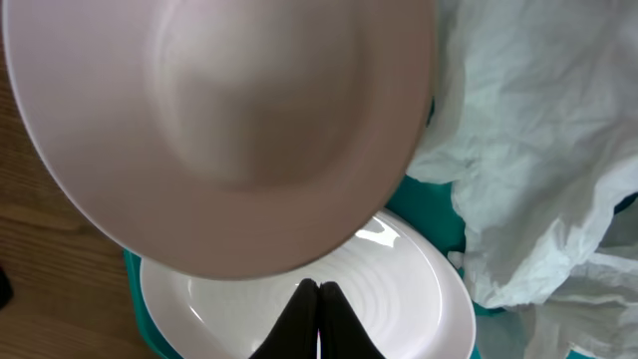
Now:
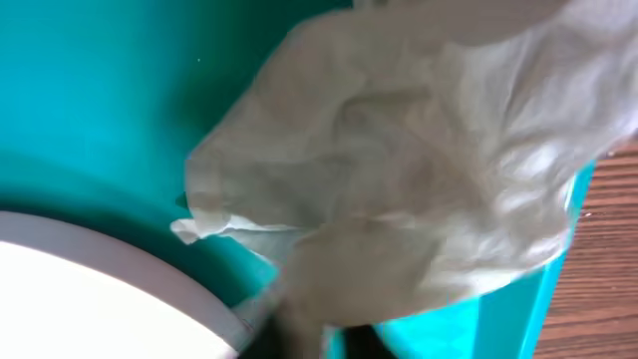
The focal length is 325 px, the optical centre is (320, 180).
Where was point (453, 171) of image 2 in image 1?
out of view
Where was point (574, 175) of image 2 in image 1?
out of view
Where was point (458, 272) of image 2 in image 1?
out of view
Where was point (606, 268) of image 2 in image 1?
out of view
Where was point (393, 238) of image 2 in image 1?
out of view
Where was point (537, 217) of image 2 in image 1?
out of view
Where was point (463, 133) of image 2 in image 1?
out of view
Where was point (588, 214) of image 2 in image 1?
out of view
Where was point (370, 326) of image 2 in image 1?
on the gripper
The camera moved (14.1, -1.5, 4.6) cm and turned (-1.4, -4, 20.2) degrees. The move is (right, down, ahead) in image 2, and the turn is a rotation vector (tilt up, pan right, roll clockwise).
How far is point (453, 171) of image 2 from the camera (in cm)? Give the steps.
In image 1: out of view, so can't triangulate
Depth ≈ 8.1 cm
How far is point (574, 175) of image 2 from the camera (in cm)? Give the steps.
In image 1: out of view, so can't triangulate
Depth ≈ 8.2 cm
